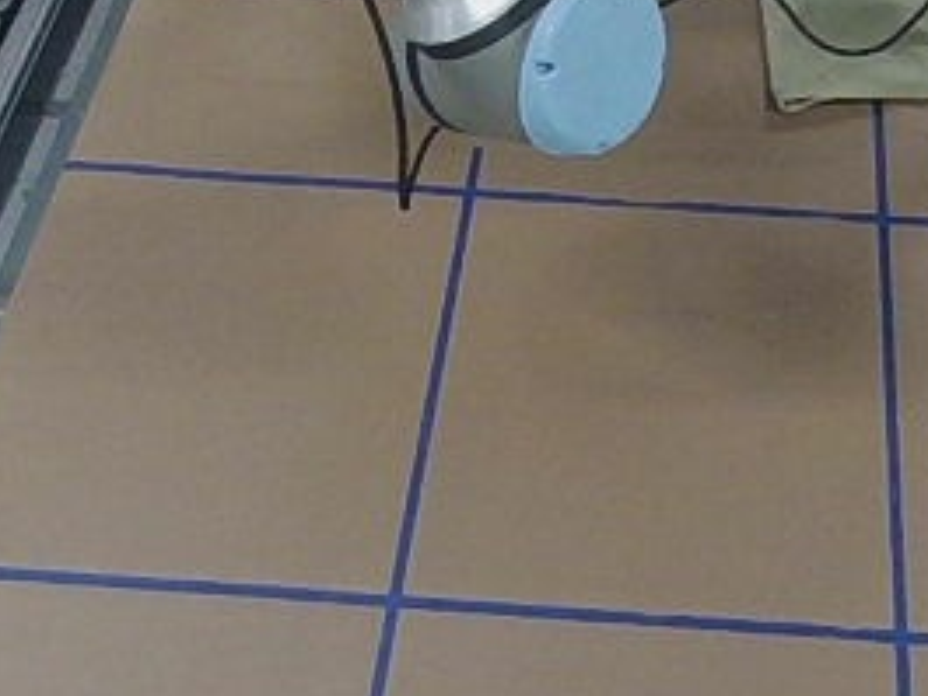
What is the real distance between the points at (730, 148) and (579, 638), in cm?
50.7
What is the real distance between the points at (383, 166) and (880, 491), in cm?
56.5
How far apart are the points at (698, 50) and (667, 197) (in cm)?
19.6
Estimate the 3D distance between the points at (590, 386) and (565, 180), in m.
0.231
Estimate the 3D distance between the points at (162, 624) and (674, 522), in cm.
40.8
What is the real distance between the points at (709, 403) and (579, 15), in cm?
45.8
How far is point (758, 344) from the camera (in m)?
1.152
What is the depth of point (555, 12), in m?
0.757
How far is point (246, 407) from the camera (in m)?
1.117
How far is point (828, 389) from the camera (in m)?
1.127
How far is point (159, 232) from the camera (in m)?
1.221
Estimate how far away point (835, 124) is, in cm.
130.2
